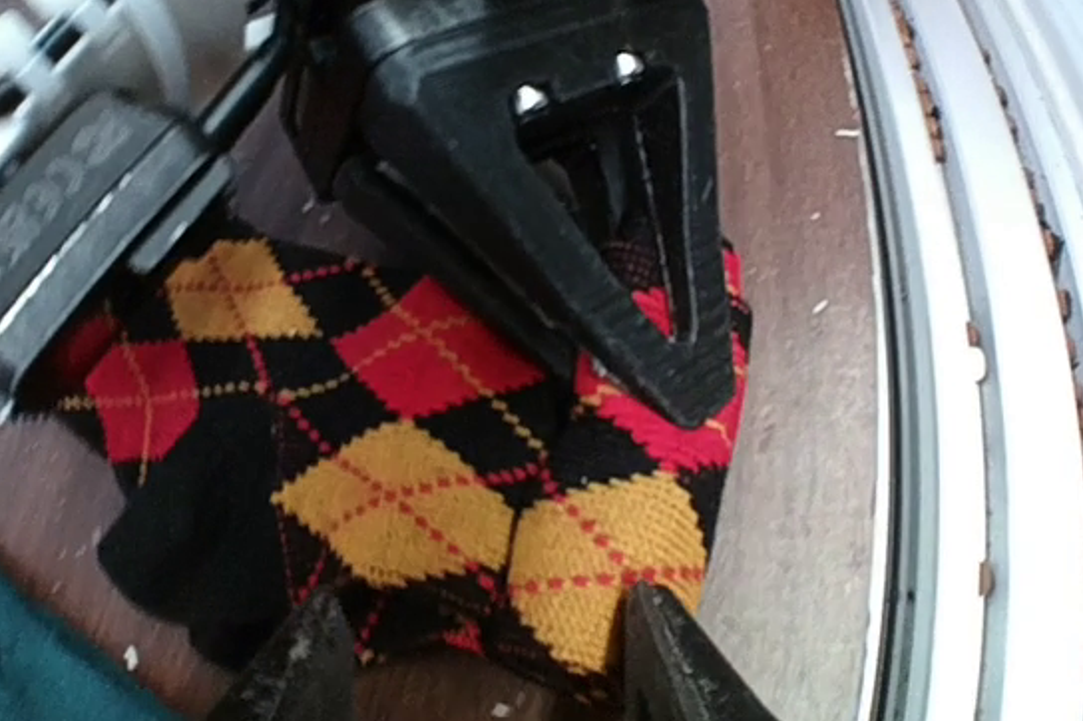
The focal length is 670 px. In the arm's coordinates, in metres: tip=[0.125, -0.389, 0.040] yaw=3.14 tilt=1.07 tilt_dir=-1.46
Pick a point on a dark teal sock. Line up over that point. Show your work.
Dark teal sock: pixel (4, 652)
Where the gripper would land: (493, 620)
Error right in the image ≈ -0.122 m
Error up in the image ≈ -0.018 m
Image right, in the arm's axes = (cos(yaw), sin(yaw)) = (cos(3.14), sin(3.14)) = (-1.000, 0.002)
Image up, in the arm's axes = (-sin(yaw), cos(yaw)) = (-0.002, -1.000)
Move = error right * image right + error up * image up = -0.122 * (-1.000, 0.002) + (-0.018) * (-0.002, -1.000) = (0.122, 0.018) m
Goal = tip + move = (0.125, -0.389) + (0.122, 0.018) = (0.247, -0.371) m
Distance to move = sqrt(0.122^2 + 0.018^2) = 0.123 m
Already lined up (within 0.02 m)? 0.123 >= 0.02, so no
